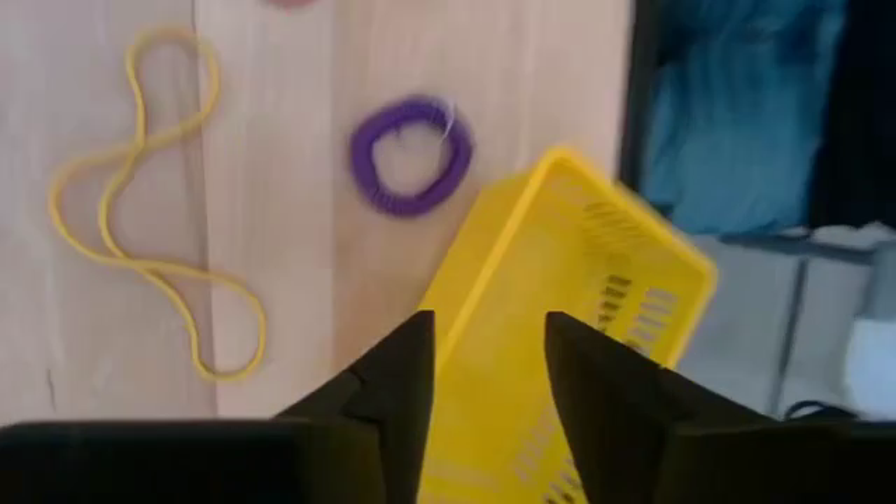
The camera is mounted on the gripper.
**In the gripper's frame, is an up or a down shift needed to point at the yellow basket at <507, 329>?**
down

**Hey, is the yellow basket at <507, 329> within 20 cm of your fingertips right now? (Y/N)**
Y

